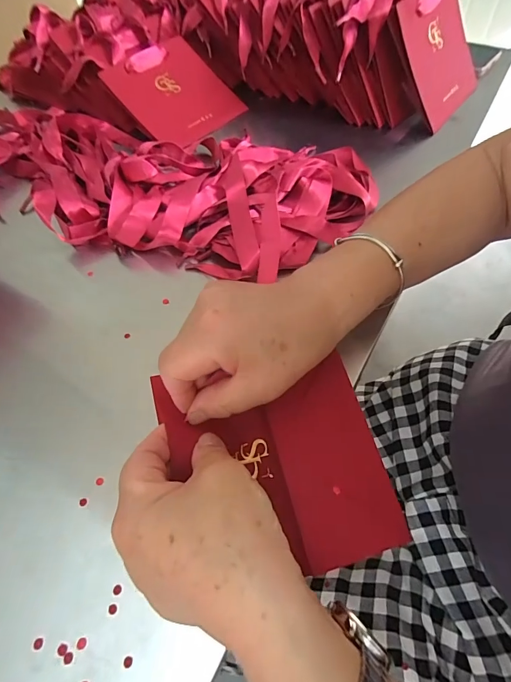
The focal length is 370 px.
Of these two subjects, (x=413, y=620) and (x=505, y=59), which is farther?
(x=505, y=59)

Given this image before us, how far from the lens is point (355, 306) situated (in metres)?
0.231

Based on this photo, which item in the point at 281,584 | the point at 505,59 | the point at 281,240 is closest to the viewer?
the point at 281,584

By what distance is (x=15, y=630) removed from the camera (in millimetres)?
212

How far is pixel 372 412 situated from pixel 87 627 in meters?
0.359

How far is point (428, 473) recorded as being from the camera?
387mm

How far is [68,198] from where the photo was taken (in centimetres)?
36.1

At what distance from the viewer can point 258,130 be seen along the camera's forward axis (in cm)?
49.7

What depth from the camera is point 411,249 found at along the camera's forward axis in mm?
254

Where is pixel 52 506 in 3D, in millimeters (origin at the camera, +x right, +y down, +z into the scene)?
(-133, 108, 245)

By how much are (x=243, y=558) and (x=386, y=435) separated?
1.130 ft

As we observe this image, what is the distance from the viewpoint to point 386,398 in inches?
18.64

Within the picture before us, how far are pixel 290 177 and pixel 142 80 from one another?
0.909 ft

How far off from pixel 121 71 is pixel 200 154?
5.92 inches

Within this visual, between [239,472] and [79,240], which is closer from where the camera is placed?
[239,472]

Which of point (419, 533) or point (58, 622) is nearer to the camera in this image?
point (58, 622)

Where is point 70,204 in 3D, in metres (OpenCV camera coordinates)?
(-0.183, -0.136, 0.361)

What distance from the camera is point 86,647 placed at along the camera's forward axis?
0.681 feet

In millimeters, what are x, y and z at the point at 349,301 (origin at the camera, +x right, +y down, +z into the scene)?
(58, -25, 229)

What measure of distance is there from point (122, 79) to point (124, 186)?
7.81 inches

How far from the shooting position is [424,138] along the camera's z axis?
457 mm

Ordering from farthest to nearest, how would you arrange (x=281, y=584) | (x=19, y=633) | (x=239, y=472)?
1. (x=19, y=633)
2. (x=239, y=472)
3. (x=281, y=584)

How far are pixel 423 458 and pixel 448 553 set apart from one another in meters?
0.087
